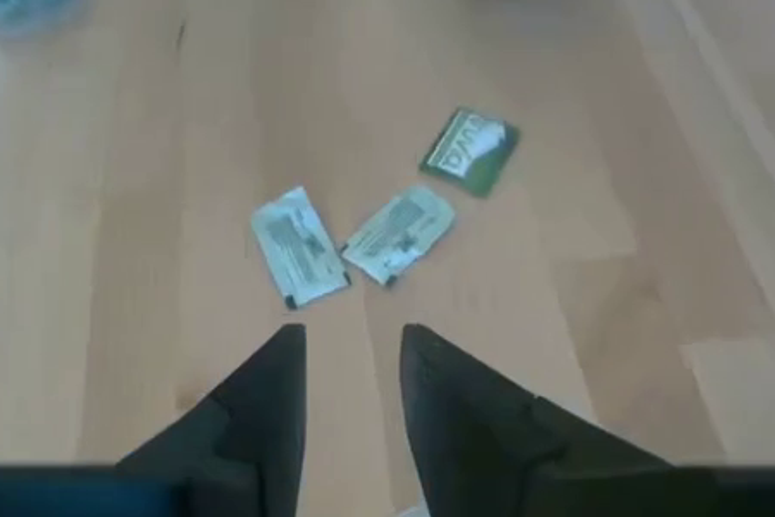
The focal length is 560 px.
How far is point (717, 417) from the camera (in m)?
0.24
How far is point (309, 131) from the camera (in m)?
0.33
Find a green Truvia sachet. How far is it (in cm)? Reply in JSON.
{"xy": [476, 142], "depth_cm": 31.3}
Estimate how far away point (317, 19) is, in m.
0.37
